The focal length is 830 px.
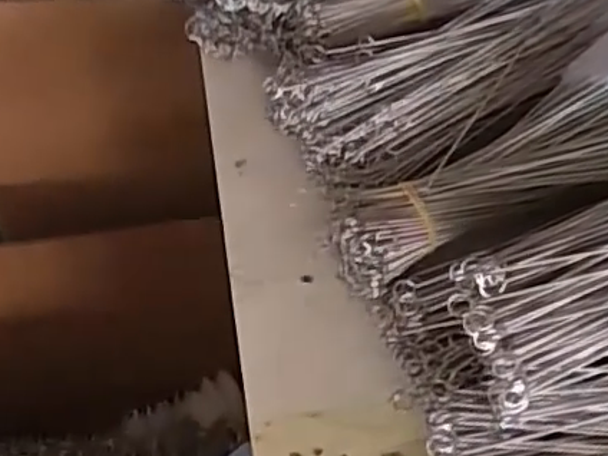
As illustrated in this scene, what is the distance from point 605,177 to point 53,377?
2.393 feet

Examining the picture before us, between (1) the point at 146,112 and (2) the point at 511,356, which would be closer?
(2) the point at 511,356

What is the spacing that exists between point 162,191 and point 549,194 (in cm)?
54.3

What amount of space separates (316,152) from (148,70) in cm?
37.2

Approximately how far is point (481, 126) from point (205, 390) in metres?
0.631

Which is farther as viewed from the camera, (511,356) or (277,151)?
(277,151)

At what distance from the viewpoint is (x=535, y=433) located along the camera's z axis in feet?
1.083

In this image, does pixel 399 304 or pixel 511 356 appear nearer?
pixel 511 356

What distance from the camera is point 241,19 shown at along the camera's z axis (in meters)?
0.486

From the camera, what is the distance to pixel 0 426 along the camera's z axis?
953mm

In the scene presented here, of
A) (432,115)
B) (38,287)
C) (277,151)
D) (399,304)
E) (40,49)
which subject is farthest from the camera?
(38,287)

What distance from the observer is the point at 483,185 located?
381 mm

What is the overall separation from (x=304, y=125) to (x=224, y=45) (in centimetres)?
12.2

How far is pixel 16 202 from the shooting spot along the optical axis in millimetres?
875

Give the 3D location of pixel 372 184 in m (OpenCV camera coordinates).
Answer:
(0.033, -0.021, 0.404)

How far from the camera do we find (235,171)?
1.505 ft

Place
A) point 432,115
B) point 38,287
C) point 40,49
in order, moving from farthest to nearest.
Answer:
point 38,287, point 40,49, point 432,115

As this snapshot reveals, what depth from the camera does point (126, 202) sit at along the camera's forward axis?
0.870m

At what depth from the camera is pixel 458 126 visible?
42.3 centimetres

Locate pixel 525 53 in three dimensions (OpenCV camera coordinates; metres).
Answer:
(0.119, -0.094, 0.440)

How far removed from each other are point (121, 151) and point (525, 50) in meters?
0.483

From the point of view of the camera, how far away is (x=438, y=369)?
365 millimetres

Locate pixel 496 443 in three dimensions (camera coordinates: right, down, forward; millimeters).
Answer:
(77, 86, 330)
